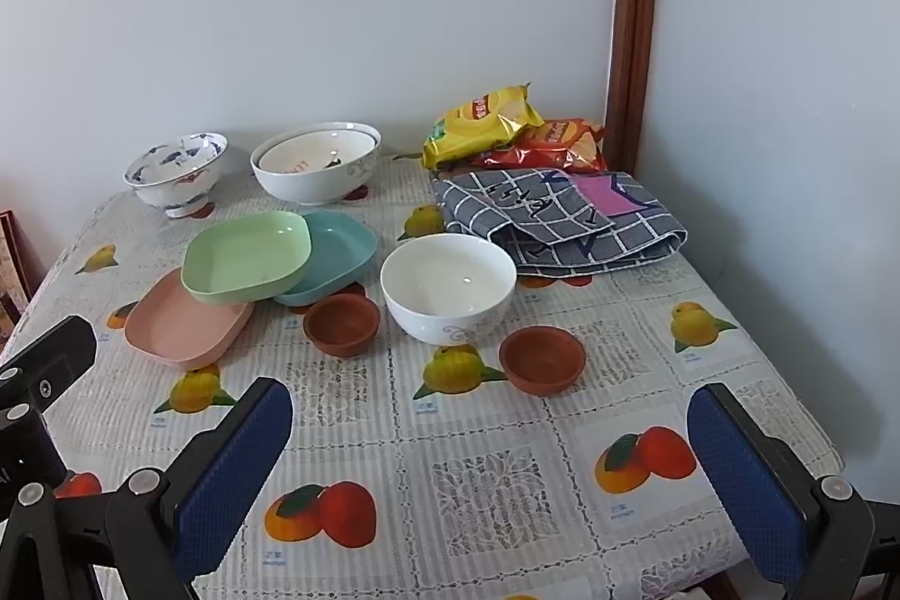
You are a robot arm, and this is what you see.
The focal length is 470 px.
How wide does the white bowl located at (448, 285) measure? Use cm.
11.8 cm
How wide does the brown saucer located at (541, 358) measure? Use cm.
7.2 cm
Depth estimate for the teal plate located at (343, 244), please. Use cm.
54.4 cm
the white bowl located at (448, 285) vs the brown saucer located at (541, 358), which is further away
the white bowl
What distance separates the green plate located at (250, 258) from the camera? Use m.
0.470 m
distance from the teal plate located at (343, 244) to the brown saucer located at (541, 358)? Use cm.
28.3 cm
